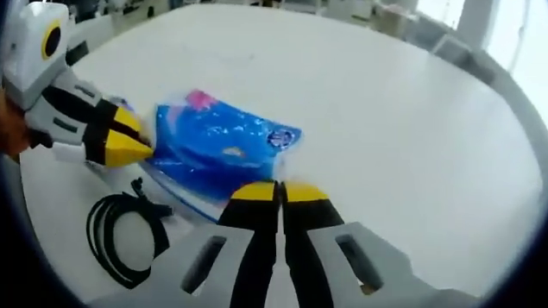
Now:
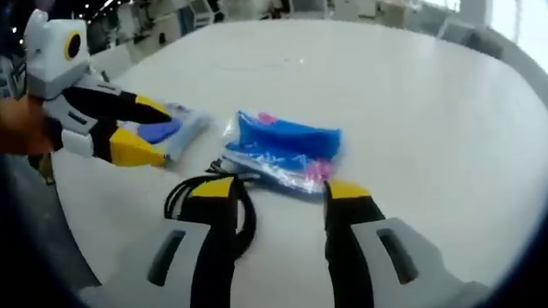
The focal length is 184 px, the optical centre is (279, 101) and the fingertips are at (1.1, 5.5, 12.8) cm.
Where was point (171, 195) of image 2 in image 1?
[94, 210]
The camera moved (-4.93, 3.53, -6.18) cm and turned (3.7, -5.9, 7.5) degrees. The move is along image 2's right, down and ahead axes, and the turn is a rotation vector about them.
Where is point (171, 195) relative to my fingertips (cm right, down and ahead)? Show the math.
In image 1: (94, 210)
Lens distortion: too large to triangulate
Depth ≈ 17.2 cm
Right of the camera ≈ -13.0 cm
Down from the camera ≈ 11.4 cm
Offset = (right, down, depth) - fingertips = (-13.0, 11.4, 17.2) - (1.1, 5.5, 12.8) = (-14.1, 5.9, 4.4) cm
Between the fingers? no
